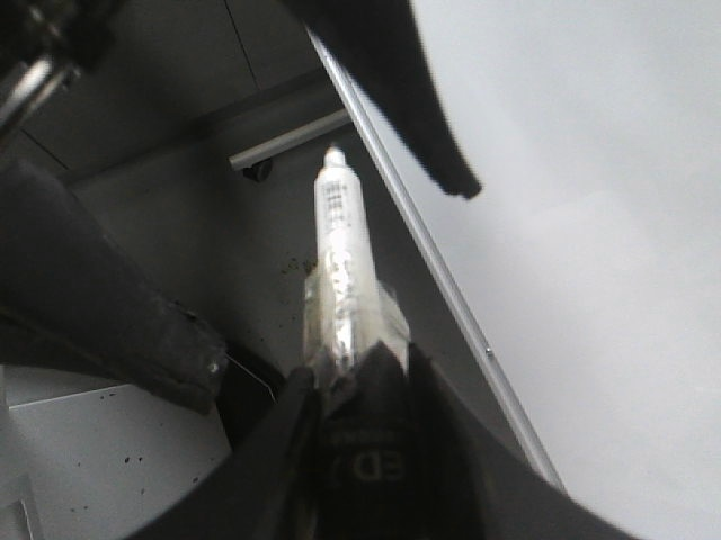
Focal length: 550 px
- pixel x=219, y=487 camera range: 2.8 inches
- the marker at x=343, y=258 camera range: 5.5 inches
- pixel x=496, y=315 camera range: 14.7 inches
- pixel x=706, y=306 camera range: 10.4 inches
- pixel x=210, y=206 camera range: 46.8 inches
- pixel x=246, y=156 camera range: 44.3 inches
